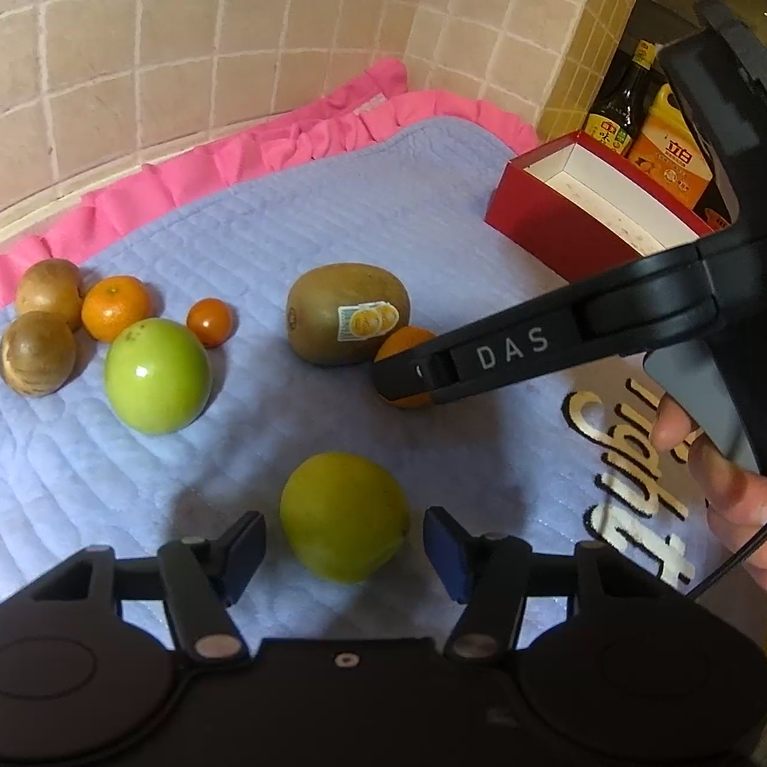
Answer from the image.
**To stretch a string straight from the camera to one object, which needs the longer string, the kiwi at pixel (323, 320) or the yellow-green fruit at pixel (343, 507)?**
the kiwi

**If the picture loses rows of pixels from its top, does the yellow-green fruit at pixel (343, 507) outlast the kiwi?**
yes

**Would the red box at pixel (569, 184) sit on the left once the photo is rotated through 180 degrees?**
yes

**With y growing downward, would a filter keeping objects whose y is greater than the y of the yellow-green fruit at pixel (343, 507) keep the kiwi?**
no

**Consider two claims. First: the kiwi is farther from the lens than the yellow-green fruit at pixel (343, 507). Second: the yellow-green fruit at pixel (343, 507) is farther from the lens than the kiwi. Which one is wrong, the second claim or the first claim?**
the second claim

